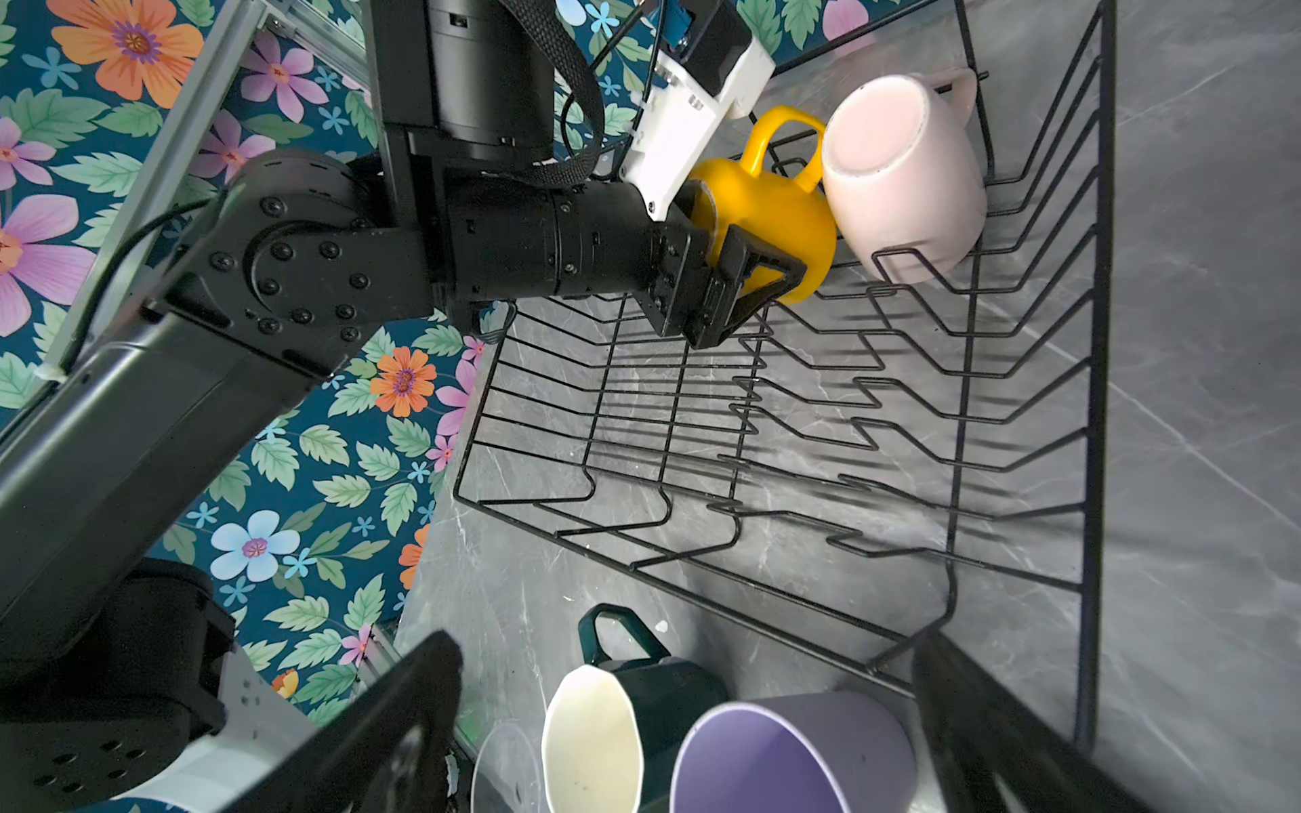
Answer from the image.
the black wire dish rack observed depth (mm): 314
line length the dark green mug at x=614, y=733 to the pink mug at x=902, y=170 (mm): 368
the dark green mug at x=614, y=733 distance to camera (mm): 313
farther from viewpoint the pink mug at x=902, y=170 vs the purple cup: pink mug
